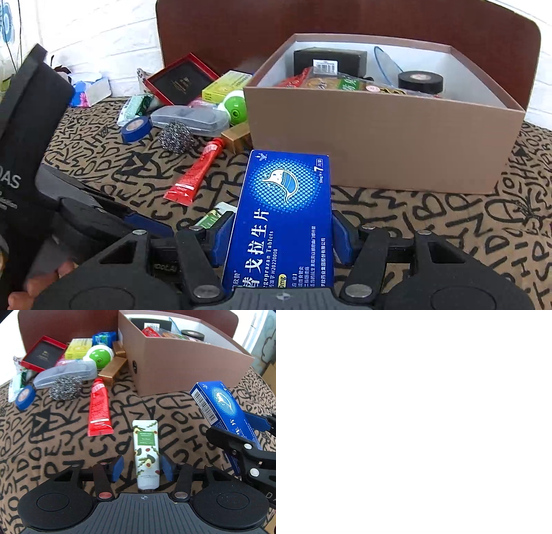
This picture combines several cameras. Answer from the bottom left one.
the avocado-print tube located at x=146, y=453 - width: 31 mm
nearer of the steel scourer located at x=65, y=390 and the avocado-print tube located at x=146, y=453: the avocado-print tube
depth of the patterned cloth located at x=52, y=448: 161 mm
measured depth of the brown box located at x=181, y=367: 195 mm
